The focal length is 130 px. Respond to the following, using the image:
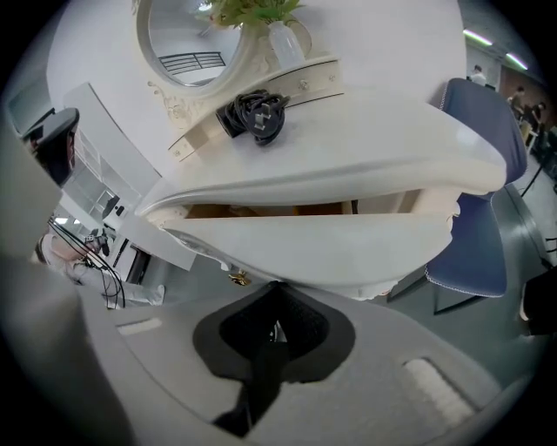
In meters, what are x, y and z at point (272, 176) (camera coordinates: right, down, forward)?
(-0.005, -0.031, 0.095)

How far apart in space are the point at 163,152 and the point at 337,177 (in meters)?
1.062

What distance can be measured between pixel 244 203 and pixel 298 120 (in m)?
0.145

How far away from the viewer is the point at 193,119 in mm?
434

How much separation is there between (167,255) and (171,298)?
0.503 metres

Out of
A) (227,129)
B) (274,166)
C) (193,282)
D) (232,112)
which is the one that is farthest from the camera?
(193,282)

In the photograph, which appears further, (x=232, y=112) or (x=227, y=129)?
(x=227, y=129)

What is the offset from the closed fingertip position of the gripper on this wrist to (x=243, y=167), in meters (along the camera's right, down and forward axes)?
(-0.029, -0.104, 0.018)

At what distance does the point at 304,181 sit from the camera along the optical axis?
0.084 meters

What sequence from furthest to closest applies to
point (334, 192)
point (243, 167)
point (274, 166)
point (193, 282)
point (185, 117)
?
point (193, 282)
point (185, 117)
point (243, 167)
point (274, 166)
point (334, 192)

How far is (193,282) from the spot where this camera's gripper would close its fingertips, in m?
1.301

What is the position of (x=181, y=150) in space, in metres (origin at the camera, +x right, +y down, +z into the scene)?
(-0.415, -0.289, 0.445)

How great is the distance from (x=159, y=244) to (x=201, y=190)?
119.2cm

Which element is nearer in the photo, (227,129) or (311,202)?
(311,202)

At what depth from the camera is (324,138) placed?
10.4cm

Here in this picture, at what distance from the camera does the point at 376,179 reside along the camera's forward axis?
6.8cm

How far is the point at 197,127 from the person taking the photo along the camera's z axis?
41.9 cm

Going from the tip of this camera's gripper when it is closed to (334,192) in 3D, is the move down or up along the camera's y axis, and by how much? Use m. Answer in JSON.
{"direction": "up", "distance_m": 0.069}

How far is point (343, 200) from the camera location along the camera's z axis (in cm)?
8.7

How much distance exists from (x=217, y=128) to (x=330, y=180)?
0.578 metres

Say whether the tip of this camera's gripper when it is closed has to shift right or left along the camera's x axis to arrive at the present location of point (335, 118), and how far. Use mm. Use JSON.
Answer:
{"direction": "right", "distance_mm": 73}

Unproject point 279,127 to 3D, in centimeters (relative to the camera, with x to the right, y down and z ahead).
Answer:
(0.1, -9.4, 12.0)

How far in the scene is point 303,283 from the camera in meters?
0.093

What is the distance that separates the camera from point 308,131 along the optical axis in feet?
0.408

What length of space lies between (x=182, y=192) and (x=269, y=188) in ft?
0.536

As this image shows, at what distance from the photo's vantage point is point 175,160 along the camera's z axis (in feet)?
1.622

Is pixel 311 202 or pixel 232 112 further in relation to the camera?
pixel 232 112
